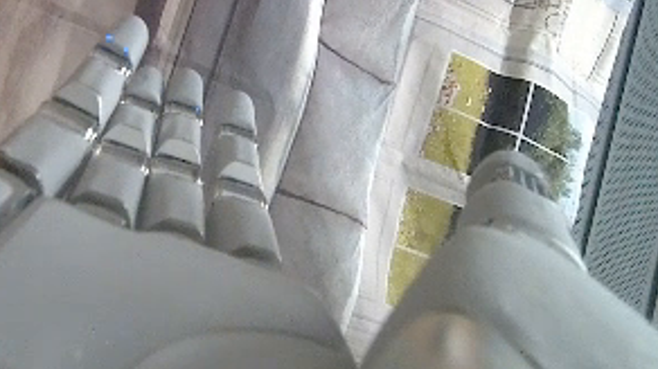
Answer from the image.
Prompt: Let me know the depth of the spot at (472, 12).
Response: Along the camera's viewing axis, the spot at (472, 12) is 30.7 inches out.

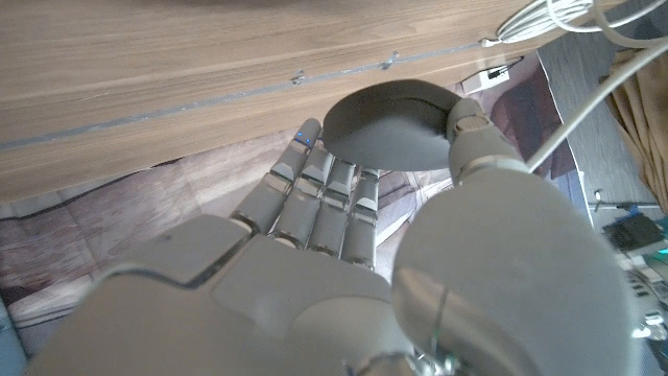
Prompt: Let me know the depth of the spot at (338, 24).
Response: Along the camera's viewing axis, the spot at (338, 24) is 10.0 inches out.

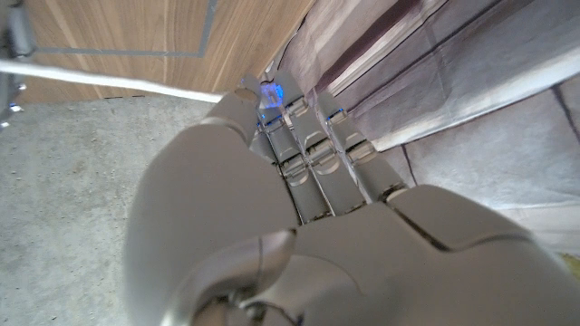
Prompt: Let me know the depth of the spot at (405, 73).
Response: Along the camera's viewing axis, the spot at (405, 73) is 15.0 inches out.

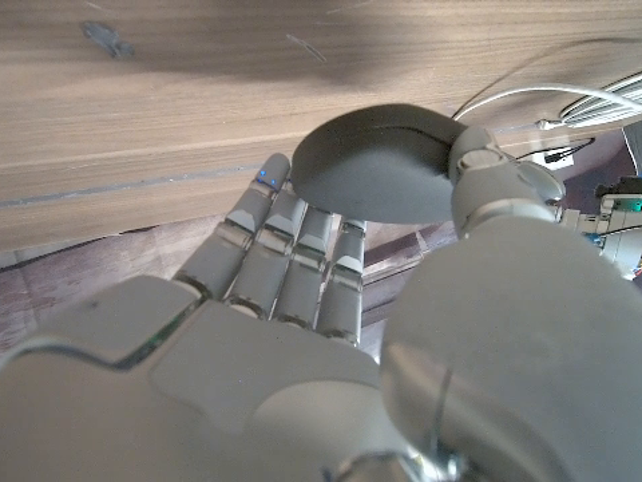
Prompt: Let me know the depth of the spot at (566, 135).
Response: Along the camera's viewing axis, the spot at (566, 135) is 26.6 inches out.

